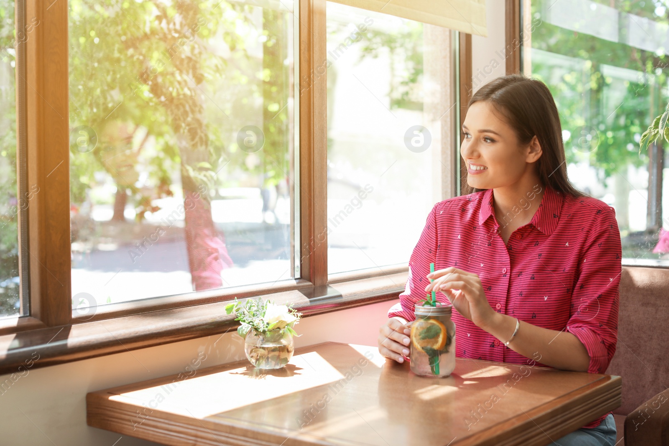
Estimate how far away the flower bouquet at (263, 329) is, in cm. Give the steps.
Opposite edges: (227, 313), (301, 313)
True size ≈ 20.3 cm
Size in the image = 301 − 227 = 74 px
Focal length ≈ 600 px
Distance from the camera = focal length × true size ÷ size in the image = 600 × 20.3 ÷ 74 = 164.6 cm
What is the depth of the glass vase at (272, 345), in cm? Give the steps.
Opposite edges: (244, 348), (294, 348)
True size ≈ 13.5 cm
Size in the image = 294 − 244 = 50 px
Distance from the camera = focal length × true size ÷ size in the image = 600 × 13.5 ÷ 50 = 162.0 cm
